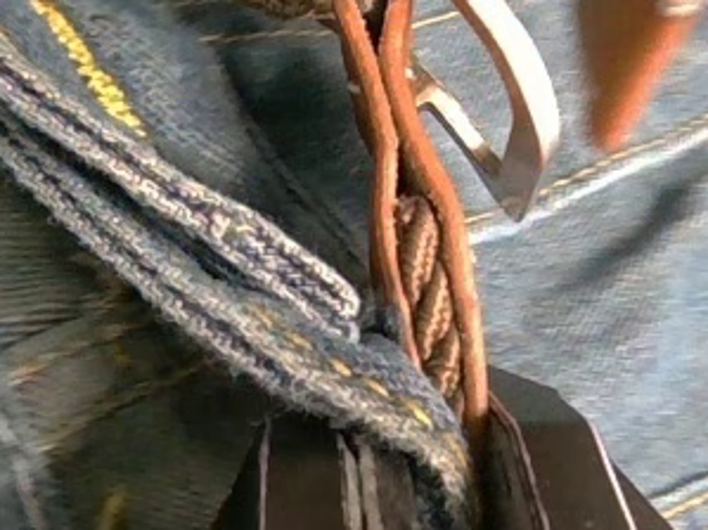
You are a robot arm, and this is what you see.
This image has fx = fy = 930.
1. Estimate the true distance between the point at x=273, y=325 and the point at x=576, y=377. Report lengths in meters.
0.065 meters
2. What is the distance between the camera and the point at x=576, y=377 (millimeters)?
129 millimeters
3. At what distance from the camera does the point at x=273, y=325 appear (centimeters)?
7.7 centimeters
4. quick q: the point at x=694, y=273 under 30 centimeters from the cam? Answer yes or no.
yes
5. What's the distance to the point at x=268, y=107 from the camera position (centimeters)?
12.6 centimeters
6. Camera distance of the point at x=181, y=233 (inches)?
3.2 inches
